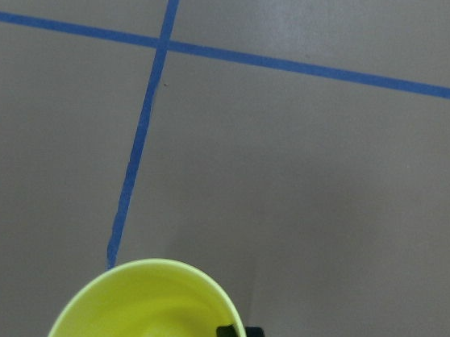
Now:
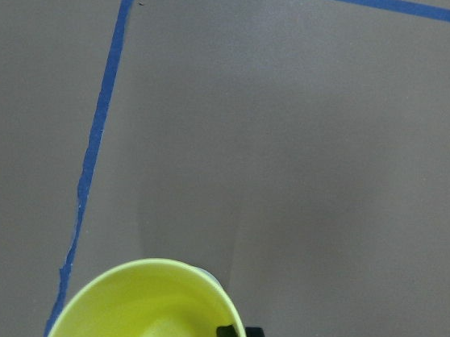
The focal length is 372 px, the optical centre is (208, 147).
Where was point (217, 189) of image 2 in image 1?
[234, 252]
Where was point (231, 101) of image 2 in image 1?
[247, 170]
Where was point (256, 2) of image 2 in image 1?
[267, 82]
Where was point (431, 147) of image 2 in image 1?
[432, 214]
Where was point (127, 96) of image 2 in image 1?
[153, 166]
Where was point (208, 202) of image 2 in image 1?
[226, 264]
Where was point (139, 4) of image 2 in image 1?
[164, 85]
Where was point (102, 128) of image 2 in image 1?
[130, 195]
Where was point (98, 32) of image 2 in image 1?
[128, 109]
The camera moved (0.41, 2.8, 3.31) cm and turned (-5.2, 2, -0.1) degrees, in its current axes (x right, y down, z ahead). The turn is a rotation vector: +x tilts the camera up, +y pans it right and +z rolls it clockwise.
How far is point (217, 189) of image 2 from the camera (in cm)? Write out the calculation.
Match in image 1: (234, 252)
Lens distortion: small
Without the rotation = (234, 252) rotated by (5.2, -2, 0.1) degrees = (220, 216)
Parallax in y = 216 - 189 = 27 px
Pixels from centre = 216 - 147 = 69 px
Depth = (focal length × move down - pixels from centre × move ahead) / parallax = (372 × 2.8 - 69 × 3.31) / 27 = (1041.6 - 228.39) / 27 = 813.21 / 27 = 30.1 cm
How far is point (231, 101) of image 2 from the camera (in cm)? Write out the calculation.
Match in image 1: (247, 170)
Lens distortion: small
Without the rotation = (247, 170) rotated by (5.2, -2, 0.1) degrees = (234, 136)
Parallax in y = 136 - 101 = 35 px
Pixels from centre = 136 - 147 = -11 px
Depth = (focal length × move down - pixels from centre × move ahead) / parallax = (372 × 2.8 - (-11) × 3.31) / 35 = (1041.6 - (-36.41)) / 35 = 1078.01 / 35 = 30.8 cm
